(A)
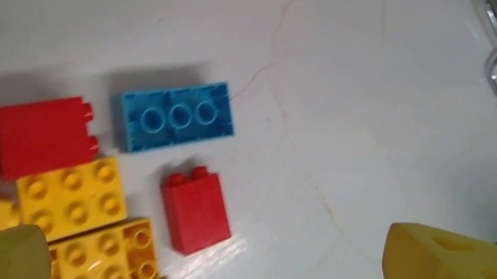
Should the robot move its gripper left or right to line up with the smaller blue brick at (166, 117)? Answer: left
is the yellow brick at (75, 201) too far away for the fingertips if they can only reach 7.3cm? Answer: yes
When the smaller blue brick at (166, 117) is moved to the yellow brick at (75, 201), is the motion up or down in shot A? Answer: down
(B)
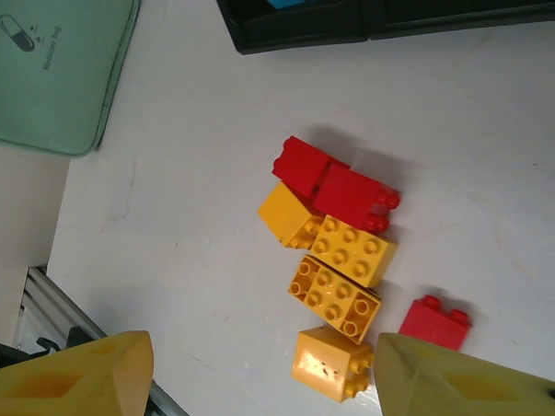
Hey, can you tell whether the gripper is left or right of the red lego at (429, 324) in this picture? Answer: left
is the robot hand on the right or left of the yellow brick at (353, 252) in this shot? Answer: left
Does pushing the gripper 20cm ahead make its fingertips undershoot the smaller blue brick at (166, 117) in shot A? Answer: no
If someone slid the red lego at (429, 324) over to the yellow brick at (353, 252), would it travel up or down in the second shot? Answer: up
